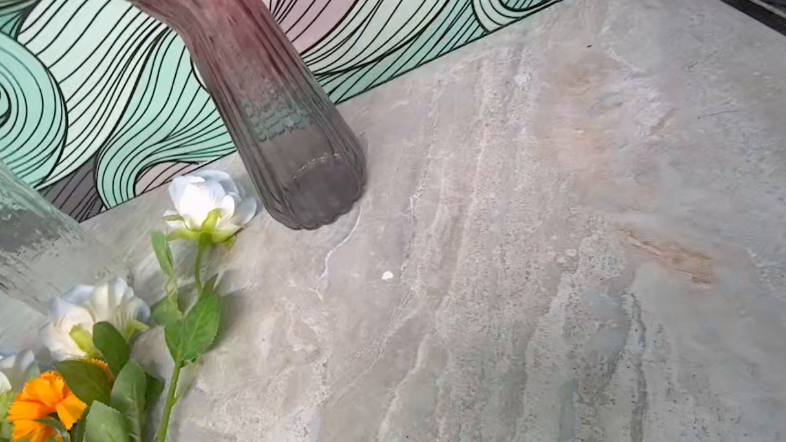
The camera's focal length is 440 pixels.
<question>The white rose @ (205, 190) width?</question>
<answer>About 8.2 centimetres across.</answer>
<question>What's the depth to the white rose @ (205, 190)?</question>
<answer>The depth is 40.8 centimetres.</answer>
